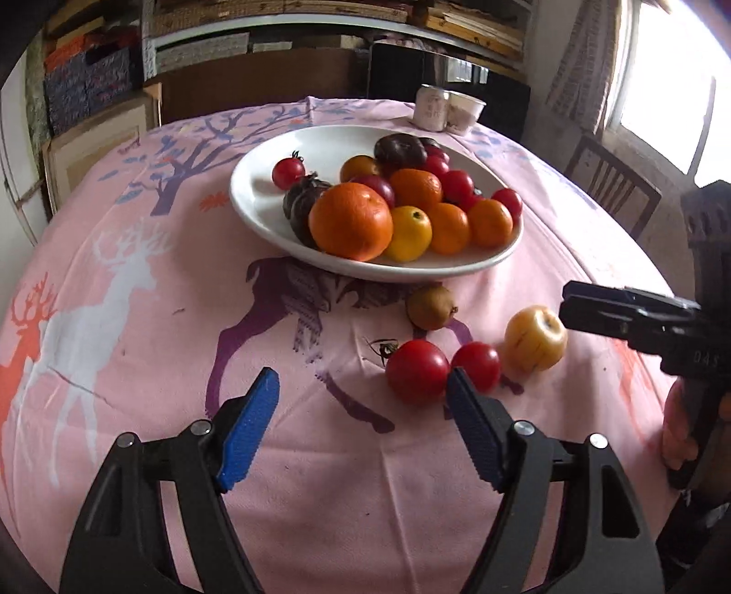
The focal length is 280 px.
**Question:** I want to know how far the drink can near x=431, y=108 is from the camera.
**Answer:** ~42.1 centimetres.

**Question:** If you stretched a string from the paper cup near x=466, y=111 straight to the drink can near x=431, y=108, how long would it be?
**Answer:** ~7.2 centimetres.

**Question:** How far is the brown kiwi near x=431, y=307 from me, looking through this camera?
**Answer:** ~15.2 centimetres.

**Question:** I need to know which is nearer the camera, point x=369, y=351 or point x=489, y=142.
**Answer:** Point x=369, y=351.

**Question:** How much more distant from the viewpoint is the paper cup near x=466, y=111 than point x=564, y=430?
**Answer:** ~29.6 centimetres.

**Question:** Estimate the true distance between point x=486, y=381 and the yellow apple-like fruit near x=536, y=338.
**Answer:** ~4.2 centimetres.

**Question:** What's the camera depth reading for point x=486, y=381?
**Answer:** ~12.6 centimetres.

